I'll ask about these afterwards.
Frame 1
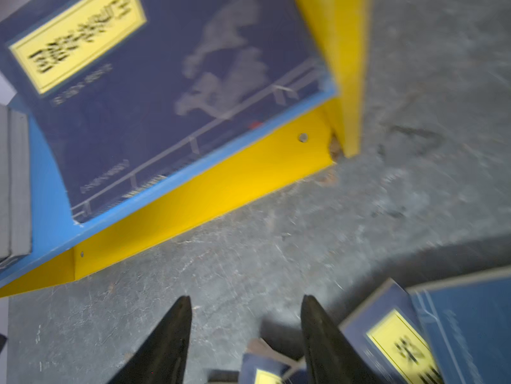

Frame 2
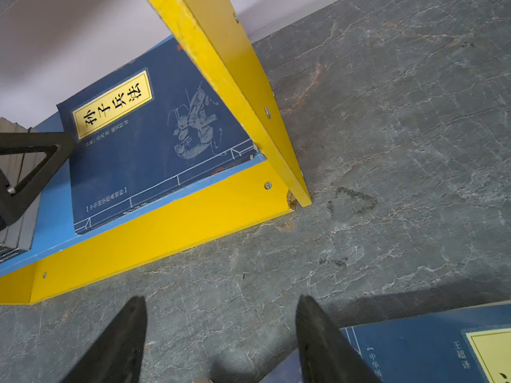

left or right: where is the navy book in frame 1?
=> left
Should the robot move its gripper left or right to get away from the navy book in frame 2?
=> right
